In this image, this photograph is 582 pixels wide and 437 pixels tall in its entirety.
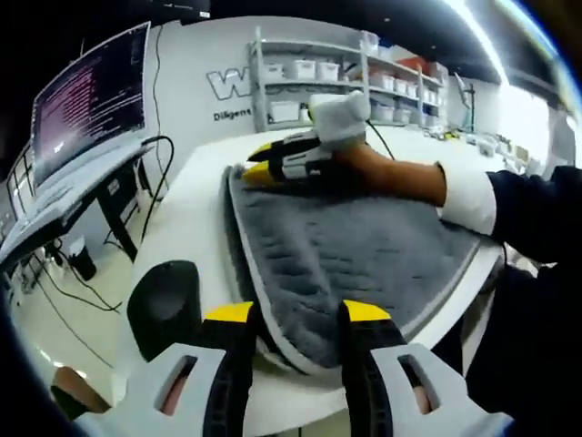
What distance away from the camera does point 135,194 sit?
186.6 centimetres

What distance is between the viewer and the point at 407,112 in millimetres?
2831

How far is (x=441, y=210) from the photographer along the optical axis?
20.3cm

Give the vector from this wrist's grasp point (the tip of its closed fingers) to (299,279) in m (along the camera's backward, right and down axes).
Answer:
(-0.015, 0.007, -0.003)

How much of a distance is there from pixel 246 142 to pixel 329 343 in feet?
2.790

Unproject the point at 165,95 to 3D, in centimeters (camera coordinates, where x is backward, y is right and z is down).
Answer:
(-176.1, -171.9, -164.0)

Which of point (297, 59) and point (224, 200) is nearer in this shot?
point (224, 200)

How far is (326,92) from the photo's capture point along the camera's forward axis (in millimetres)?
2698

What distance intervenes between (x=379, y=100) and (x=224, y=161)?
12.864 ft

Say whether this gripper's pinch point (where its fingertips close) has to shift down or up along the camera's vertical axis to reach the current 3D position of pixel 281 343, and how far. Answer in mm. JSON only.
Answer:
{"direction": "down", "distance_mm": 23}

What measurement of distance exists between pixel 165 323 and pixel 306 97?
3.246 m

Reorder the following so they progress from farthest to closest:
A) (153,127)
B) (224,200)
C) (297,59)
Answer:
(297,59), (153,127), (224,200)

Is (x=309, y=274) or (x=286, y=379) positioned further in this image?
(x=309, y=274)

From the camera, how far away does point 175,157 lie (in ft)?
7.481

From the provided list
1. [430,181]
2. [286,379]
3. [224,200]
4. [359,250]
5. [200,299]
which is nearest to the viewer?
[286,379]

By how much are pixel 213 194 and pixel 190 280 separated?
0.226 meters

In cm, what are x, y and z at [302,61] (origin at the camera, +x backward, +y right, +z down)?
(-175.2, 10.2, -187.0)

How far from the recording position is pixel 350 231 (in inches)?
7.49

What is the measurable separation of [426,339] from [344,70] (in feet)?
12.026

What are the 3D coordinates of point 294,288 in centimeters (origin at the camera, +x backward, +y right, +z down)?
(-13.5, 0.0, 5.2)

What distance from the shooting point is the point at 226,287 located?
5.91 inches

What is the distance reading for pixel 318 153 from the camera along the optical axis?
24.8 cm

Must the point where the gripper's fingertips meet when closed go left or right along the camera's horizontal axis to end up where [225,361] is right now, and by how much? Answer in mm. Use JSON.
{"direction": "left", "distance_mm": 25}

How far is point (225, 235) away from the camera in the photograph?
0.217 metres

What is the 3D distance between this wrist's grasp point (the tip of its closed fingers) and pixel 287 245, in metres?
0.055

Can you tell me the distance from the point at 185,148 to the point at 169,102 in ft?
2.442

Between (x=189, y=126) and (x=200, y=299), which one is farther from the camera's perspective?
(x=189, y=126)
